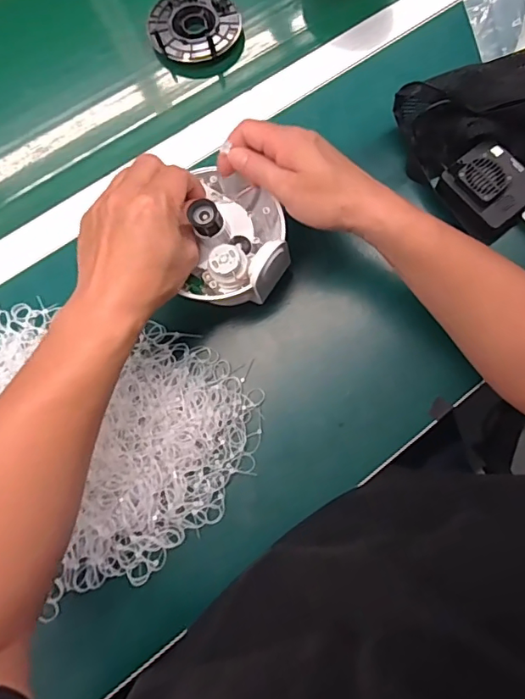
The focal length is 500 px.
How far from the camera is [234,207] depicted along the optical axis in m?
0.425

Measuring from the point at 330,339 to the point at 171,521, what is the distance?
0.200m

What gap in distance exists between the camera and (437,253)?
1.168 ft

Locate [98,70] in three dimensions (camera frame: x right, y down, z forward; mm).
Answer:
(-282, -488, 849)

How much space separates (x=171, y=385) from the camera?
1.523 ft

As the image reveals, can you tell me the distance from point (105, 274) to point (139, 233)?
0.121ft

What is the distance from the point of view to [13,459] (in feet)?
1.118

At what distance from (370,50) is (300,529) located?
0.504 m

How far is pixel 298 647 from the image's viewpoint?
12.25 inches

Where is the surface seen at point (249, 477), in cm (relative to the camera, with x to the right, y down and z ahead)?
(-0.7, 10.4, 46.1)

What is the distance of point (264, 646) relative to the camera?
0.333 m

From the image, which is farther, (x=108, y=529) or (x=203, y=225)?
(x=108, y=529)

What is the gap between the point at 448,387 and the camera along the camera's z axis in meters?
0.454

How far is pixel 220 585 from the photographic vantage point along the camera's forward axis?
0.443m

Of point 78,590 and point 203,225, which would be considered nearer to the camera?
point 203,225

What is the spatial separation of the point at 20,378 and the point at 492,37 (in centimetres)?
55.7

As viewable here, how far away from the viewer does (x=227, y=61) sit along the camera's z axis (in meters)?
0.532

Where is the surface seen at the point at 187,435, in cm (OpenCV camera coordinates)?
(-5.8, 6.6, 45.2)

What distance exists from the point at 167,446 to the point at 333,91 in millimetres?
396

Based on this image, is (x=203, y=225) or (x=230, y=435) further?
(x=230, y=435)

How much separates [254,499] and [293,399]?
0.087 metres
